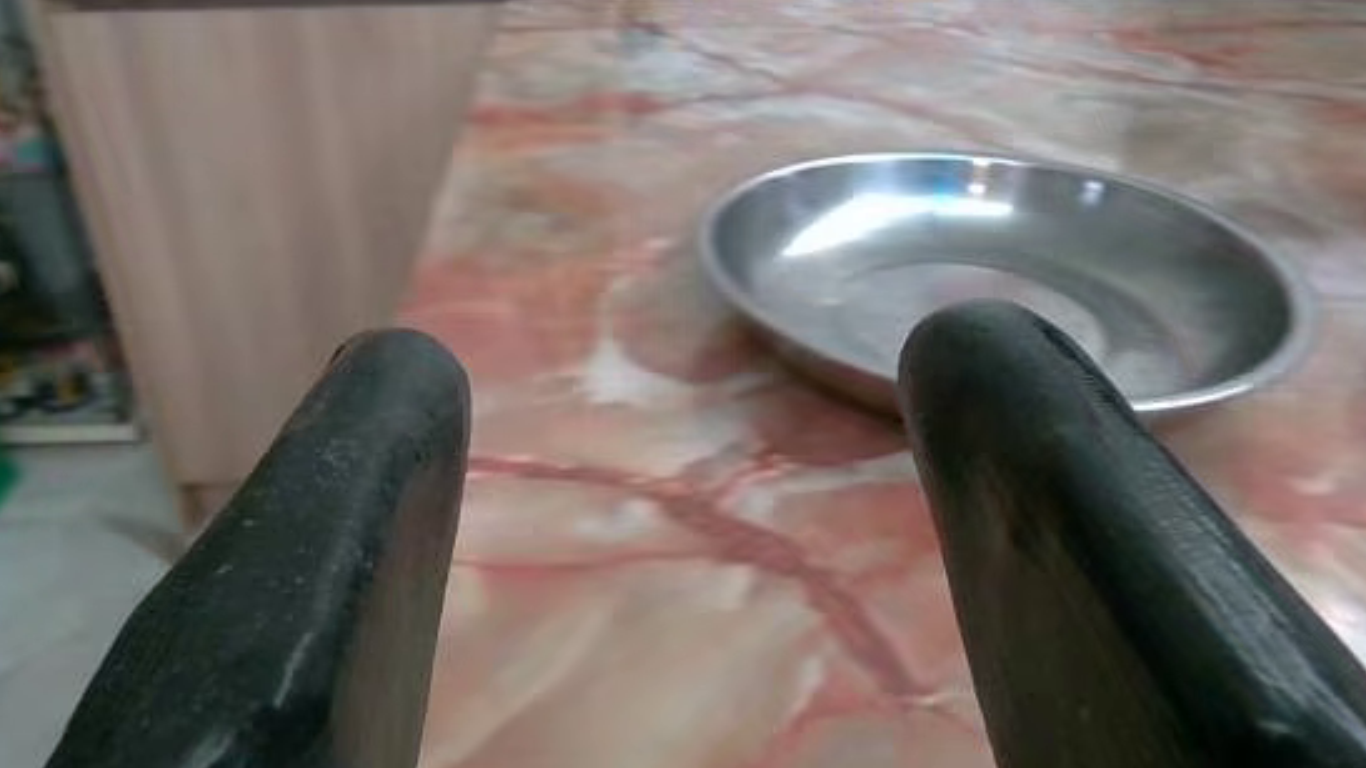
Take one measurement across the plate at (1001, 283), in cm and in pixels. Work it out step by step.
Real span ≈ 18.8 cm
Edge pixels: (712, 286), (1302, 281)
Span in the image = sqrt((1302 - 712)^2 + (286 - 281)^2) = 590 px
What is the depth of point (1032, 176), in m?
0.402
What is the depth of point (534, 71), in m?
0.679
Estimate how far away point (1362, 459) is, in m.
0.284
